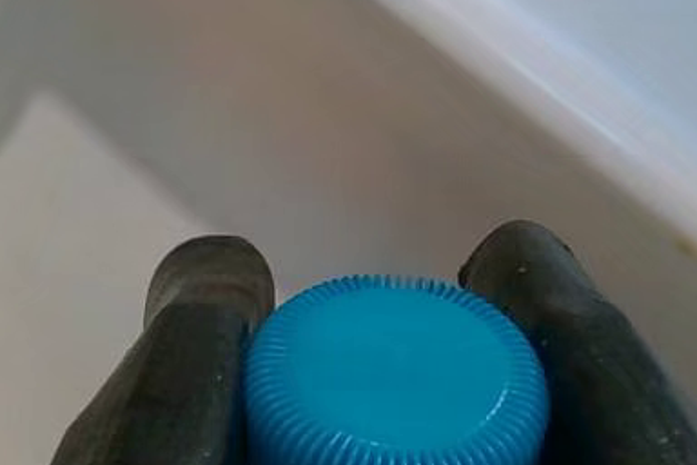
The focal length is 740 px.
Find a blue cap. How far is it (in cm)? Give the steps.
Pixel: (398, 407)
Edges: (249, 430), (543, 430)
Apparent size = 543 - 249 = 294 px
Real size: about 2.7 cm
Distance = focal length * real size / apparent size = 740 * 2.7 / 294 = 6.8 cm
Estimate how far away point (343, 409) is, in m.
0.07
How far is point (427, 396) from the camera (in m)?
0.07
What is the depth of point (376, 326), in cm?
7.4
